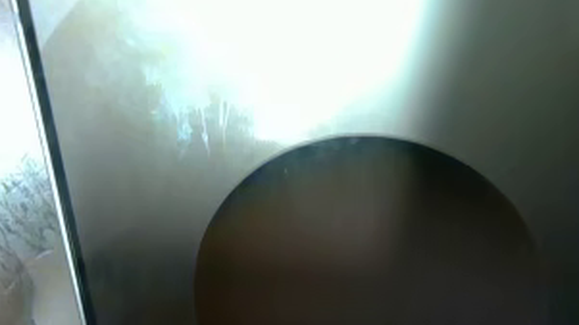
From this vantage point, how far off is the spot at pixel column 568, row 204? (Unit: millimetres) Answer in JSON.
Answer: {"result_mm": 67}
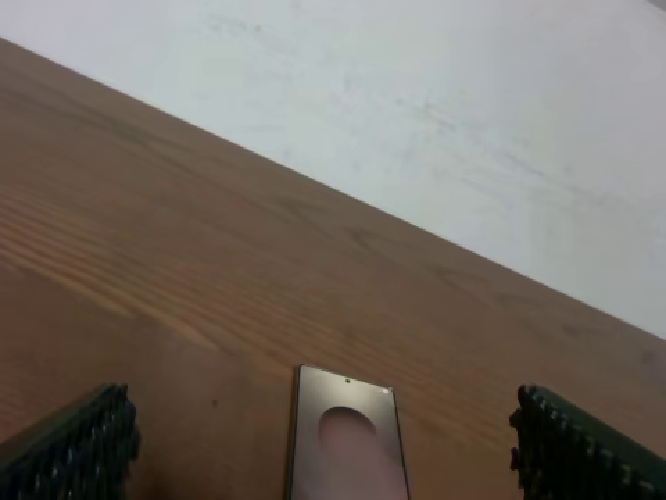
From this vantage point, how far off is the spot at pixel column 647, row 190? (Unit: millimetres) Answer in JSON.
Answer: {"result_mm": 577}
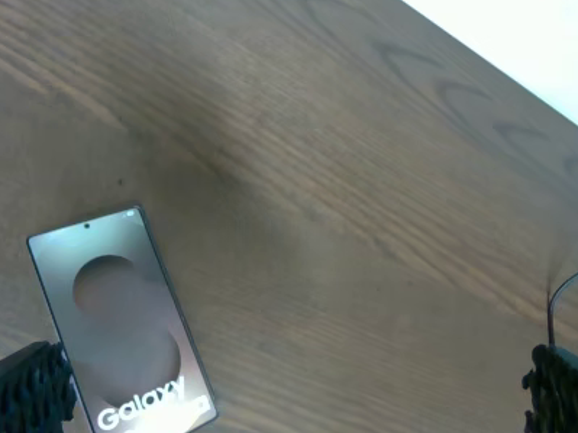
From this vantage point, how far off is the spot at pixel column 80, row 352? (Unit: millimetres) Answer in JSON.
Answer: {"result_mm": 307}
